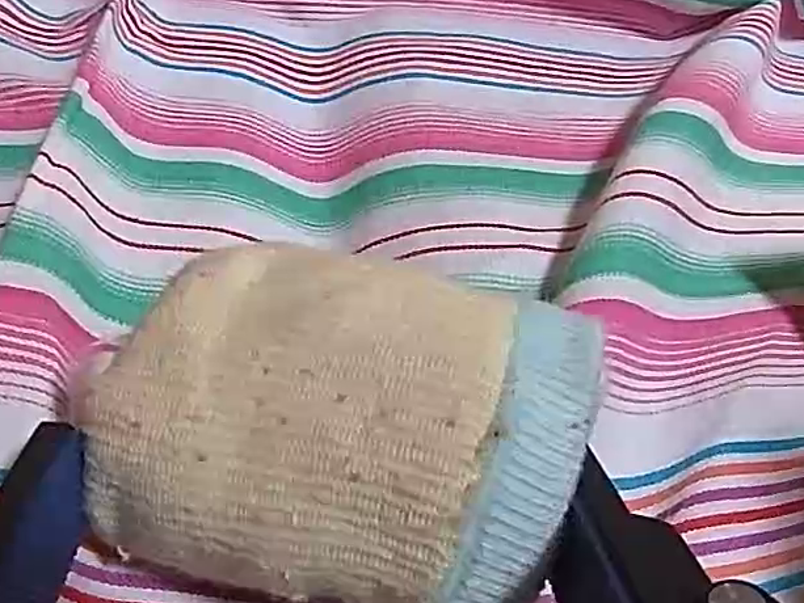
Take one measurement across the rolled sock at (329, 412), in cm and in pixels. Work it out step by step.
True size ~ 5.1 cm
Edges: (272, 601), (377, 259)
Size in the image = sqrt((377 - 272)**2 + (601 - 259)**2) = 358 px
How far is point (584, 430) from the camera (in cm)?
9.8
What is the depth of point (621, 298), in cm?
16.8
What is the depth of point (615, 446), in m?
0.143
